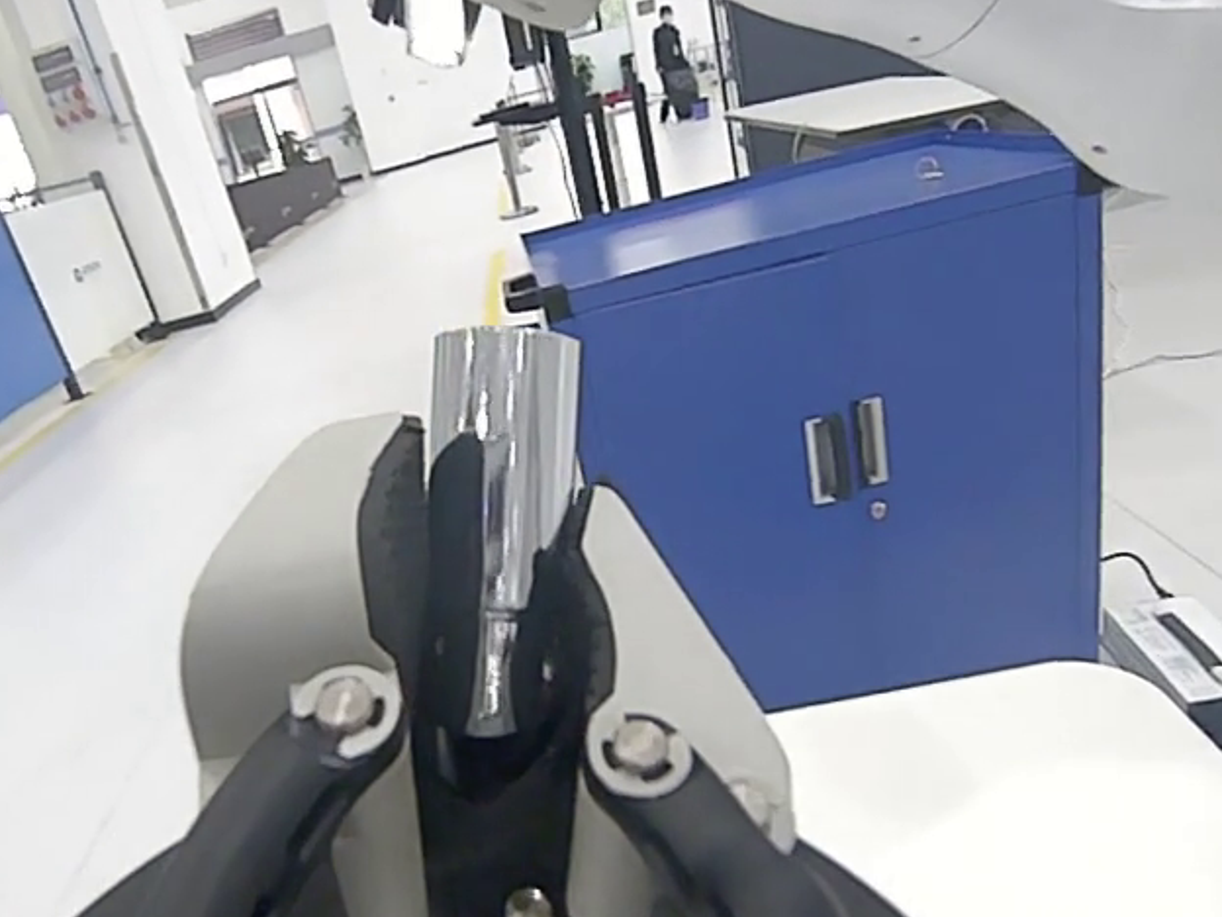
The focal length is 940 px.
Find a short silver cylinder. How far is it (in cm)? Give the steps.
Location: (508, 386)
Edge pixels: (504, 330), (504, 733)
Size in pixels = 733 − 330 = 403 px
Physical size ≈ 5.0 cm
Depth = focal length × physical size / size in pixels = 940 × 5.0 / 403 = 11.7 cm
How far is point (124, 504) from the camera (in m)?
3.39
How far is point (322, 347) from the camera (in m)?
4.86
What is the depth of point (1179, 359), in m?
2.40
